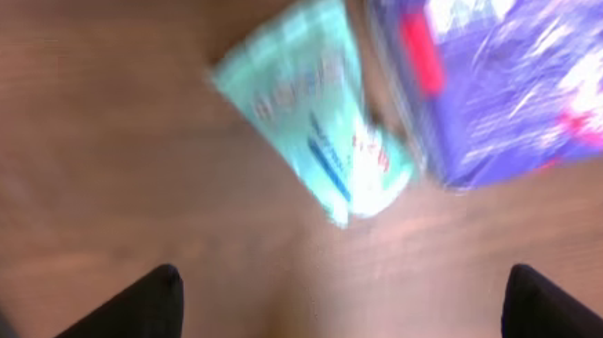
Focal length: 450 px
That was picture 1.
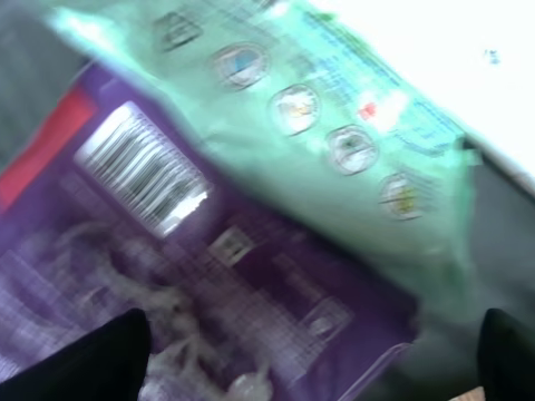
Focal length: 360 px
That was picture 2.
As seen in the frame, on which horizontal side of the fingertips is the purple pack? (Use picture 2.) left
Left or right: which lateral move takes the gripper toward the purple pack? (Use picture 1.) right
